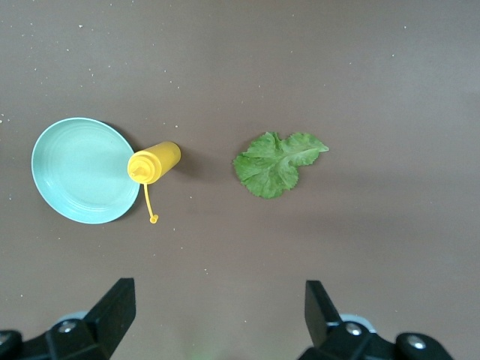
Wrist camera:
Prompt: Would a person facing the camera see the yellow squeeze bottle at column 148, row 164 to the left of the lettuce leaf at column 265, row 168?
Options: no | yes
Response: no

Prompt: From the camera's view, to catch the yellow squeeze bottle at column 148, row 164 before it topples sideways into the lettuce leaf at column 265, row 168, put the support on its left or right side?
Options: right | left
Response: right

